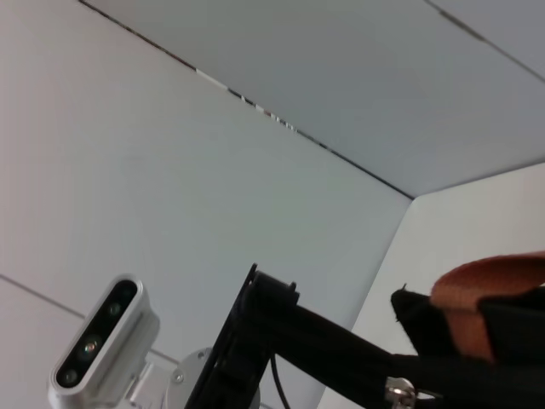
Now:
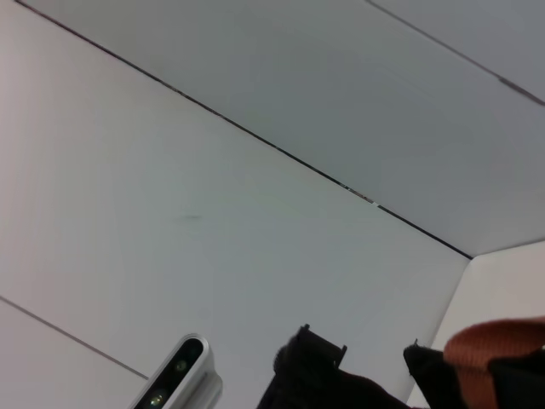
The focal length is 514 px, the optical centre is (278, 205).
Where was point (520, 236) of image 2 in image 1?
[459, 177]
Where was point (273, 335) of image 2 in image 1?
[220, 275]
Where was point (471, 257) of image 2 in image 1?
[412, 198]
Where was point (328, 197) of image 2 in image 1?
[275, 138]
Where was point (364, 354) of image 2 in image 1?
[309, 291]
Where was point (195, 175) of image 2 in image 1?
[136, 114]
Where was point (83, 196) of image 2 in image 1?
[16, 134]
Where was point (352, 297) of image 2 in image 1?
[298, 238]
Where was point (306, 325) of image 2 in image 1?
[254, 265]
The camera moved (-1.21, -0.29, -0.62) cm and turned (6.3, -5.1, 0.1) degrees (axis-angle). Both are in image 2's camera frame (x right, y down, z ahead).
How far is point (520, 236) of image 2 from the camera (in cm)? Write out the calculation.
In image 1: (459, 177)
Lens distortion: small
With the camera's turn undone = (459, 177) rotated by (-6.3, 5.1, -0.1) degrees = (512, 233)
Disparity in x = 512 - 520 = -8 px, too small to triangulate
Depth by eye ≈ 69.7 cm
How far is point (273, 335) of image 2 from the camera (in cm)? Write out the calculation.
In image 1: (220, 275)
Lens distortion: small
With the camera's turn undone = (220, 275) rotated by (-6.3, 5.1, -0.1) degrees = (265, 333)
Disparity in x = 265 - 273 = -8 px, too small to triangulate
Depth by eye ≈ 79.3 cm
